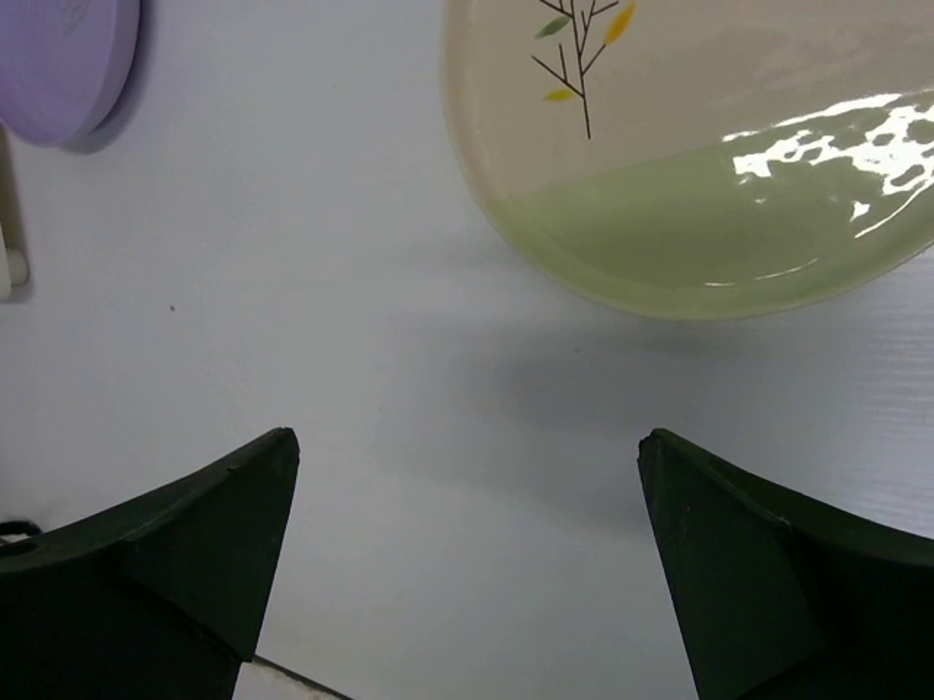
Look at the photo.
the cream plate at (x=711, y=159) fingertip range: 13.9 cm
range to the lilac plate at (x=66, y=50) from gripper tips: 44.0 cm
